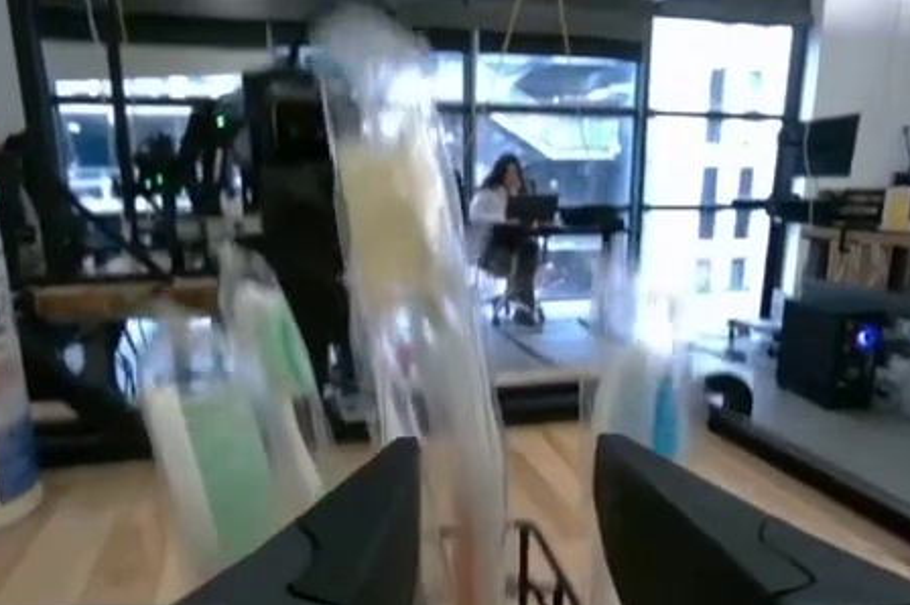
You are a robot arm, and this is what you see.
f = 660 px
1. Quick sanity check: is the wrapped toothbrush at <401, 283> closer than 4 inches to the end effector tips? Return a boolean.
true
